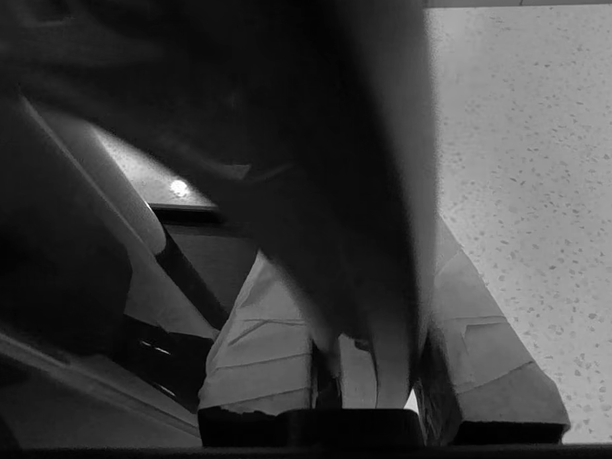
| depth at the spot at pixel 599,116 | 31.8 cm |
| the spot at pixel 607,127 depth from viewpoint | 31.0 cm |
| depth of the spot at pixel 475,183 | 30.2 cm |
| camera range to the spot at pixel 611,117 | 31.5 cm |
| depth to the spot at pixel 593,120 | 31.7 cm |
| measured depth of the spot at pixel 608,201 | 27.7 cm |
